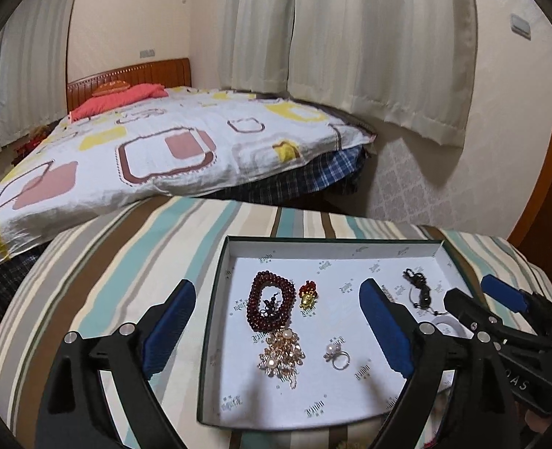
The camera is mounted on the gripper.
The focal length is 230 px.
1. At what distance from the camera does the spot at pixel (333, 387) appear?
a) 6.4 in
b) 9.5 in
a)
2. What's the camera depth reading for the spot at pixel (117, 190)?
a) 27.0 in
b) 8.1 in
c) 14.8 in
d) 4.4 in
c)
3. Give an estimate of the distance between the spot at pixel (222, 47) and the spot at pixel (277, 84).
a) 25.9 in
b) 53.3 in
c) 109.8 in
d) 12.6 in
a)
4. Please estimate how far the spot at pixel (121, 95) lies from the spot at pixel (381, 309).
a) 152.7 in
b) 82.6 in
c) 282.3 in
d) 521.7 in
b)
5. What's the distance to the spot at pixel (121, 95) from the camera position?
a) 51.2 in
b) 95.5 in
a)
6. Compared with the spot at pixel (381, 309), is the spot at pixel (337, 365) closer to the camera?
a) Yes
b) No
b)
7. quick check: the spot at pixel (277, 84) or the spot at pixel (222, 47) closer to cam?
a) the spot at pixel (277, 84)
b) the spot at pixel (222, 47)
a)
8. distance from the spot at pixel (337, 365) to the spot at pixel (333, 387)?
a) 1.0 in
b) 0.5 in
a)
